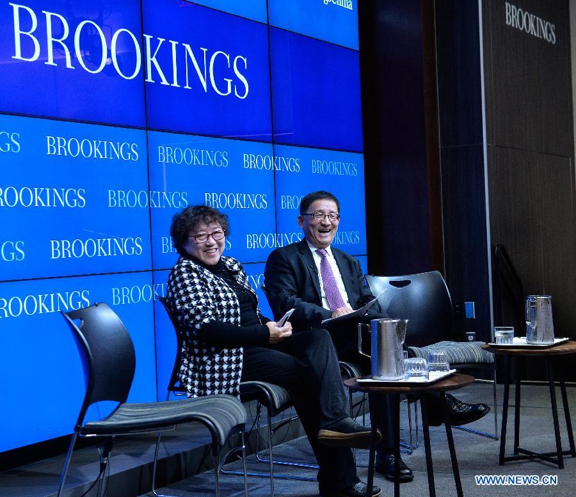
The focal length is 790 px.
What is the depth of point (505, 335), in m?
3.639
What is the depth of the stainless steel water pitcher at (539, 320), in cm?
362.9
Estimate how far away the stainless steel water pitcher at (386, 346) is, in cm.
268.4
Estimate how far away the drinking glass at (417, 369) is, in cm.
269.9
